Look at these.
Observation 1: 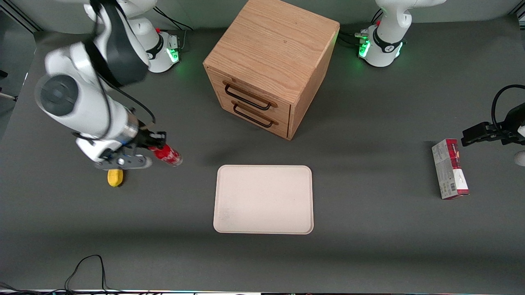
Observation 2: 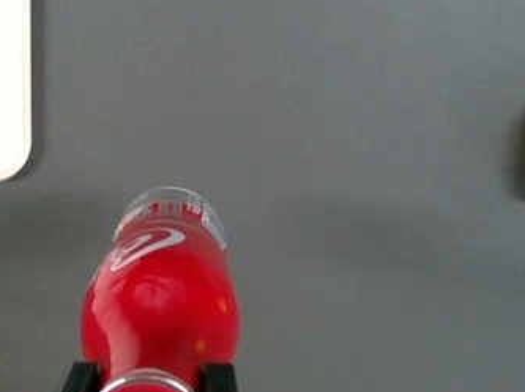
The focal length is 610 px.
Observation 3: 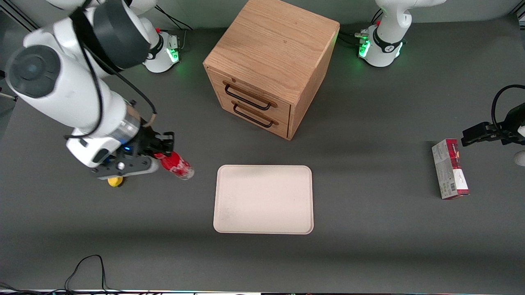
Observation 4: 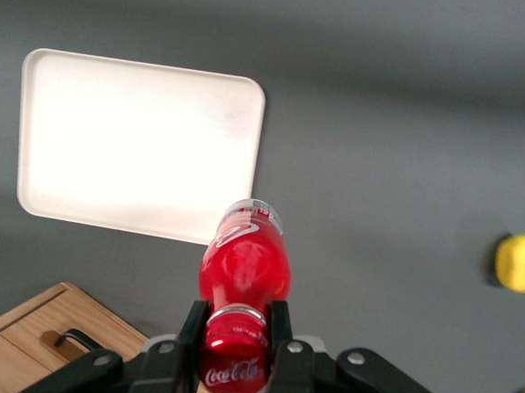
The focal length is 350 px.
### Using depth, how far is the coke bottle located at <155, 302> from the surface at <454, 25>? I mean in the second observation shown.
Around 15.9 inches.

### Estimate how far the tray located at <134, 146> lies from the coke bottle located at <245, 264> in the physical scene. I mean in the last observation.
Around 17.8 inches.

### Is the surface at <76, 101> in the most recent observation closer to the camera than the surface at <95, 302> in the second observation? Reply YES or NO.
NO.

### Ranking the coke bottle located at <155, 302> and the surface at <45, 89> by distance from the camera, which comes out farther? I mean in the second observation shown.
The surface at <45, 89>.

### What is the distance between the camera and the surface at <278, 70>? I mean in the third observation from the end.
Around 19.0 inches.

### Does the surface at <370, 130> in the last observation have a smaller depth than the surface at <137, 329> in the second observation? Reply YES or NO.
NO.

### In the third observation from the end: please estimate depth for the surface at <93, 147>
Around 18.8 inches.

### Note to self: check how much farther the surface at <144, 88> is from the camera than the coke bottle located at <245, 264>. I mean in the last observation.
Around 14.9 inches.

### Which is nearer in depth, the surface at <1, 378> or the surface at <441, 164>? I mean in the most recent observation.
The surface at <1, 378>.

